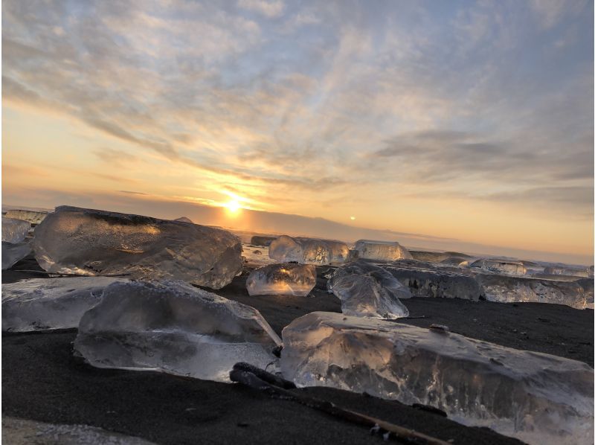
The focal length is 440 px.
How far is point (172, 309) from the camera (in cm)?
88.4
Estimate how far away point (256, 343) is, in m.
0.877
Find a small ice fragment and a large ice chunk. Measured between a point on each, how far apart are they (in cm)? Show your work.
Small ice fragment: at (174, 330), depth ≈ 85.7 cm
Large ice chunk: at (135, 248), depth ≈ 153.3 cm
Difference in the image plane ≈ 34.6 cm
Depth difference = 153.3 − 85.7 = 67.6 cm
Straight-line distance = √(difference in the image plane² + depth difference²) = √(34.6² + 67.6²) = 75.9 cm
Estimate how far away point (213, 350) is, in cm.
84.4
